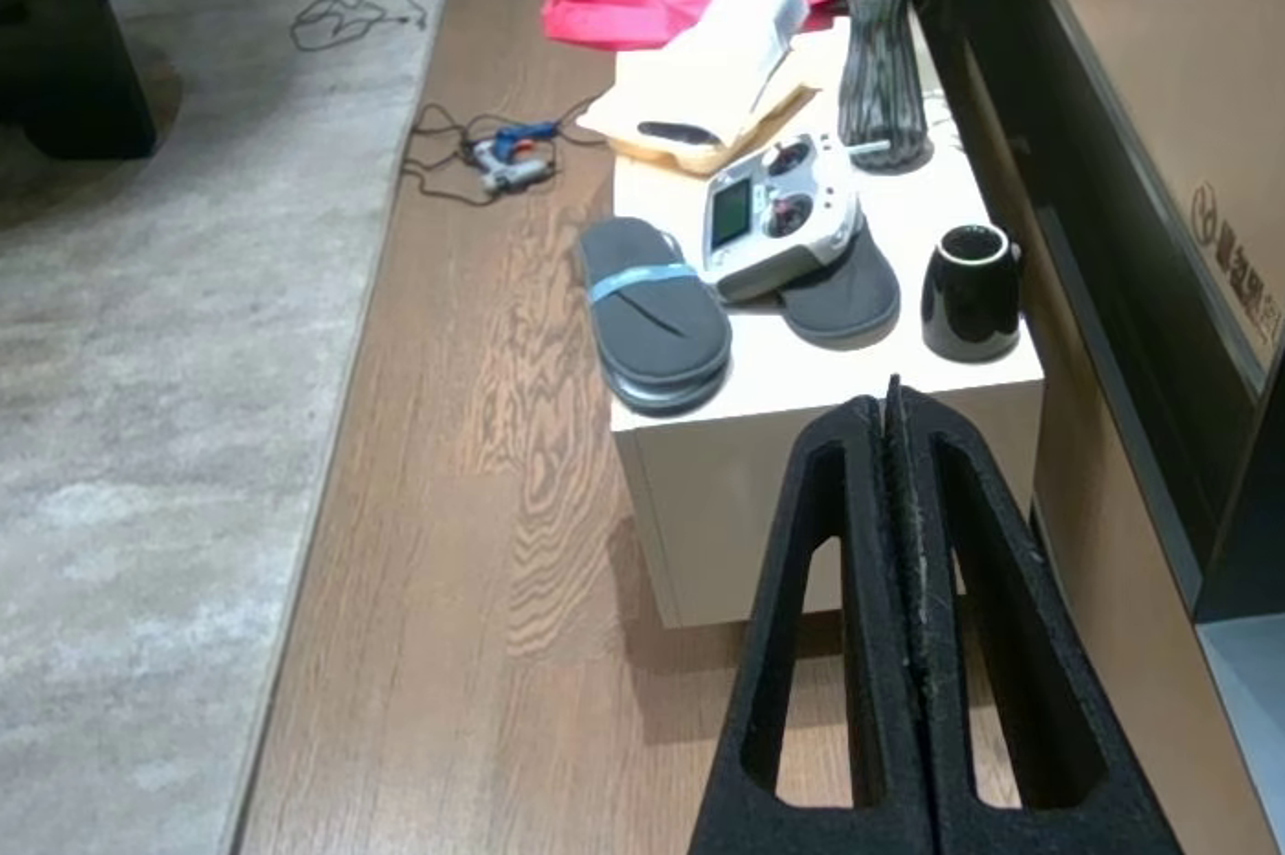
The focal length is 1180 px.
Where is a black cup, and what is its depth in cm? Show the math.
Pixel: (977, 259)
Opposite edges: (971, 224), (971, 360)
Apparent span = 360 - 224 = 136 px
Real span ≈ 11.8 cm
Depth = focal length × real span / apparent span = 1180 × 11.8 / 136 = 102.4 cm
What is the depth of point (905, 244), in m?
1.168
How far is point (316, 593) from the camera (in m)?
1.443
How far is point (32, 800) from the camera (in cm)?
127.4
